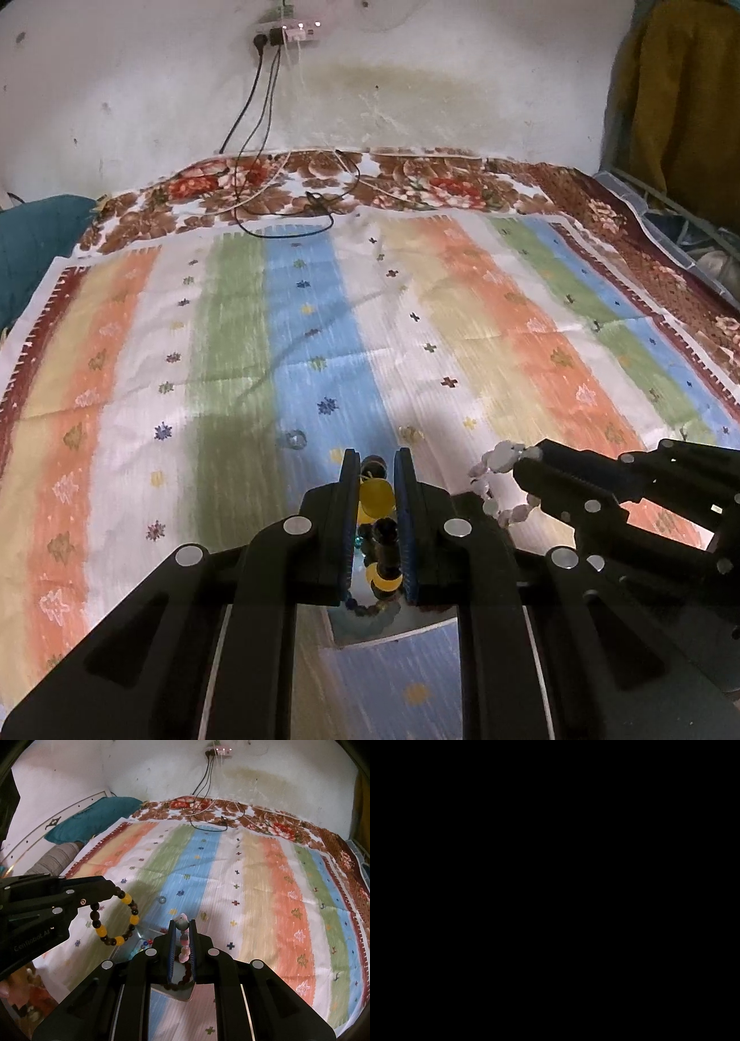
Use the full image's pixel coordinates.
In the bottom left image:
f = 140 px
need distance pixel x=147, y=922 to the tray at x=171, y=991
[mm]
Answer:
They're about 160 mm apart.
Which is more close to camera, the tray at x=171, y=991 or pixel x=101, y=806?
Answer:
The tray at x=171, y=991 is in front.
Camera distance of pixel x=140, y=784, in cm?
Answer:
Depth: 83.6 cm.
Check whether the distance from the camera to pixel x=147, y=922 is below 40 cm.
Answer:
Yes
